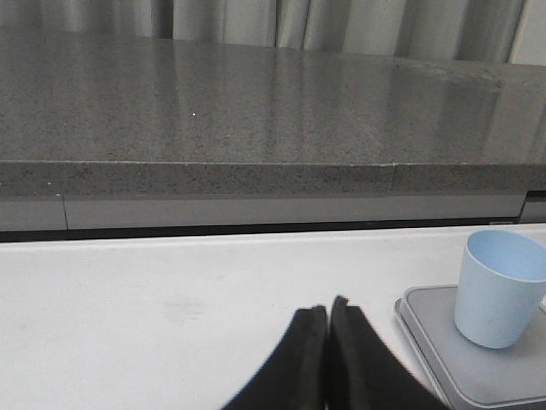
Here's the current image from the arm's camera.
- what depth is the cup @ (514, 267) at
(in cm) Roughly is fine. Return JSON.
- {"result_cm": 45}
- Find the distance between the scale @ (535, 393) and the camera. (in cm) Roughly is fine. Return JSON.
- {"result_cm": 40}
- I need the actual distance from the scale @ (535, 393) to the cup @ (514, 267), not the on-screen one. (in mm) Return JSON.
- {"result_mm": 106}
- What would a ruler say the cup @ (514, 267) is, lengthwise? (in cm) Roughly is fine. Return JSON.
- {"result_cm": 10}
